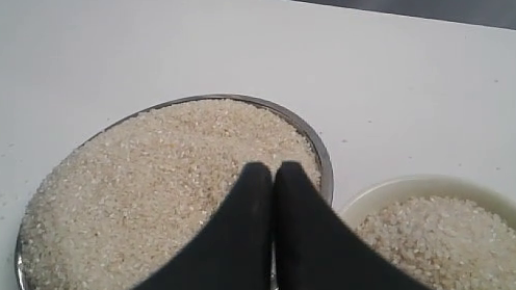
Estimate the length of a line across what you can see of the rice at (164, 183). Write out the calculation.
Actual span ≈ 21.6 cm
Edges: (23, 263), (281, 118)
Apparent span = √((281 − 23)² + (263 − 118)²) = 296 px
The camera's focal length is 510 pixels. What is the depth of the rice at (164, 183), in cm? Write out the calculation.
Depth = focal length × actual span / apparent span = 510 × 21.6 / 296 = 37.2 cm
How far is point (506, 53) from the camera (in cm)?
51.7
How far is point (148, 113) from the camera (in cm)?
45.0
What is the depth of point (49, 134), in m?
0.537
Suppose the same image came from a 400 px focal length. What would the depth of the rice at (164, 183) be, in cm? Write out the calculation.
Depth = focal length × actual span / apparent span = 400 × 21.6 / 296 = 29.2 cm
